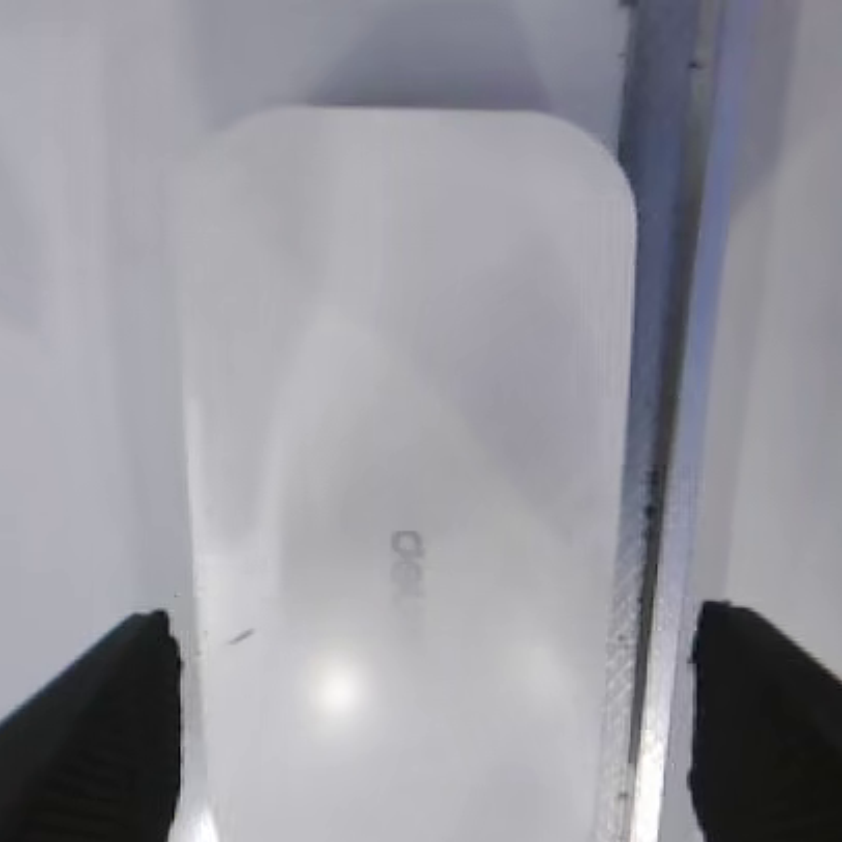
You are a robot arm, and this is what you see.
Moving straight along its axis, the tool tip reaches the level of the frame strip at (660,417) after 7.3 centimetres.
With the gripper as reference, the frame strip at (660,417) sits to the right.
